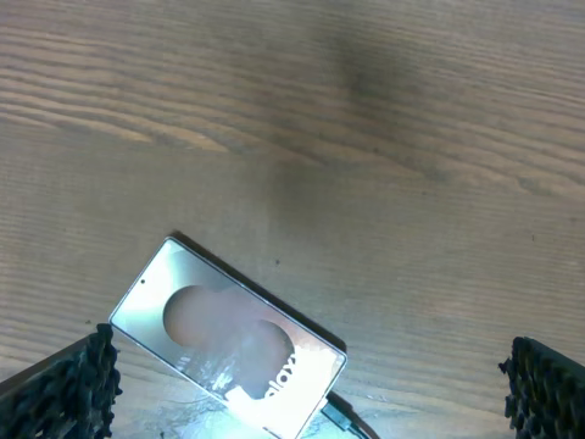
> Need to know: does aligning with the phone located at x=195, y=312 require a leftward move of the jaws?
Yes.
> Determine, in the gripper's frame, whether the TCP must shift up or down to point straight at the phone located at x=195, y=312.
To aim directly at the phone located at x=195, y=312, the end effector must shift, in its own frame, down.
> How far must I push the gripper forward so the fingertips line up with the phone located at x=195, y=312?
For the fingertips to be even with the phone located at x=195, y=312, the arm must advance 15.9 centimetres.
